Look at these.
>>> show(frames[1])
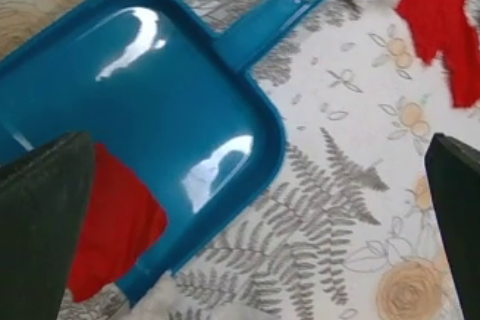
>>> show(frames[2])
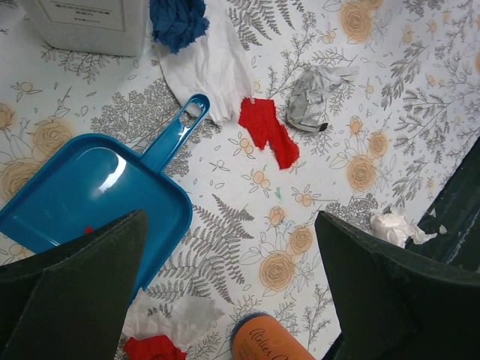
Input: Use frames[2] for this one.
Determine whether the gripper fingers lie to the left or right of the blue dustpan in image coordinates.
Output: right
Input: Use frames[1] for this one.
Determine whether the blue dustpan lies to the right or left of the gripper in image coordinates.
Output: left
